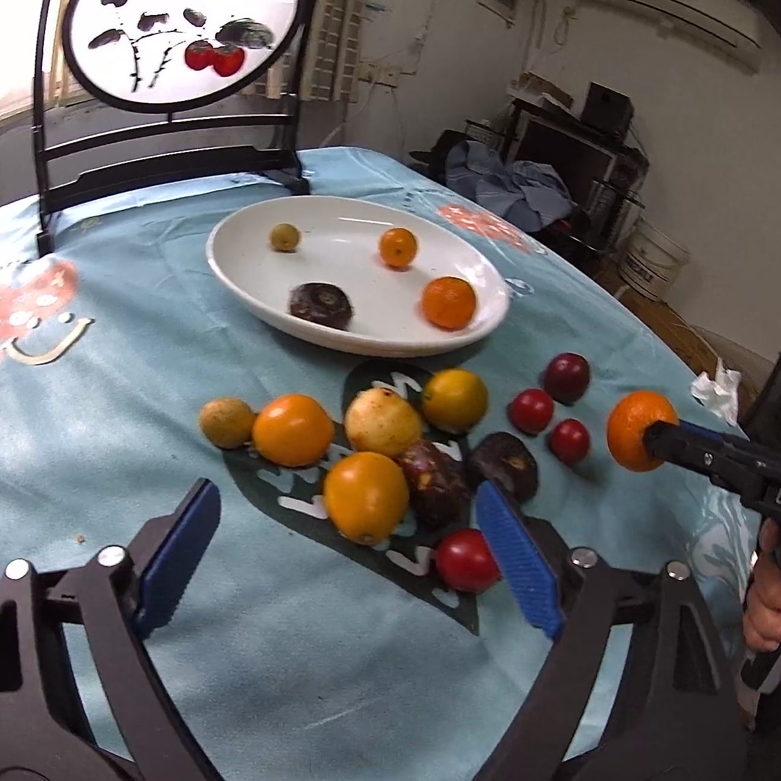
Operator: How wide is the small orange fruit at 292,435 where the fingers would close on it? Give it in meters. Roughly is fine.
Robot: Edge to edge, the small orange fruit at 292,435 spans 0.04 meters.
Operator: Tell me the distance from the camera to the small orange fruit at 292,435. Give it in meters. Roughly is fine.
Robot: In camera coordinates, the small orange fruit at 292,435 has a depth of 0.17 meters.
